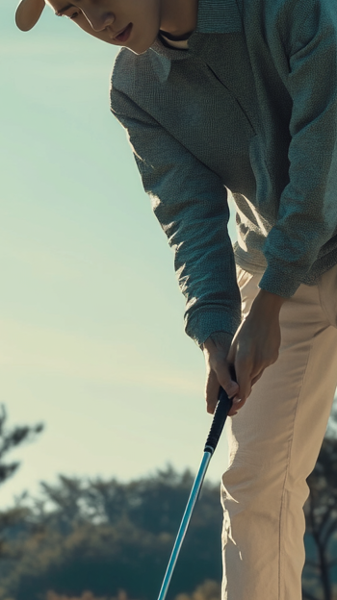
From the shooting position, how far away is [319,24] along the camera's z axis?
272cm

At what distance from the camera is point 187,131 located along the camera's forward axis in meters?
3.10

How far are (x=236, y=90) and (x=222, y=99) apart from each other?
50mm

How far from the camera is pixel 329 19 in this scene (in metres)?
2.71

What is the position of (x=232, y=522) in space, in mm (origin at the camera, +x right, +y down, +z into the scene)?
(150, 521, 3046)

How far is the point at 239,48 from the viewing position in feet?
9.55

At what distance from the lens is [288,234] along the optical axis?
2726 millimetres

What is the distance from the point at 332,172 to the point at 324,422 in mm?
733

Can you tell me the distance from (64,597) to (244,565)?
125ft

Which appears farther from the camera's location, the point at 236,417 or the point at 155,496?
the point at 155,496

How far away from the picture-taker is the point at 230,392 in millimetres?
2815

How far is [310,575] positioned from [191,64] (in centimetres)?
3321

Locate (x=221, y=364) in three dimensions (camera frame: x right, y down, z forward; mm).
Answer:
(117, 142, 2857)

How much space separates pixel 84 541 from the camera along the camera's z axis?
5094 cm

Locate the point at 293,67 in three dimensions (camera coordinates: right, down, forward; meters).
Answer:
(0.26, -0.49, 2.74)

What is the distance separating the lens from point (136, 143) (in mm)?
3247

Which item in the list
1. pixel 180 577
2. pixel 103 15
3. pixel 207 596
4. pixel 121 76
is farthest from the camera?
pixel 180 577

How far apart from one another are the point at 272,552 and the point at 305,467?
22cm

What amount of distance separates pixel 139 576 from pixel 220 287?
47.7 m

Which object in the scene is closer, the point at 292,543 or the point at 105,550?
the point at 292,543

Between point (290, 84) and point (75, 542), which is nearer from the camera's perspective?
point (290, 84)

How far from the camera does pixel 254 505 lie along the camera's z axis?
3.02 metres

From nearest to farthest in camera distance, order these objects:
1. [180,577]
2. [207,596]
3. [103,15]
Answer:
[103,15] → [207,596] → [180,577]
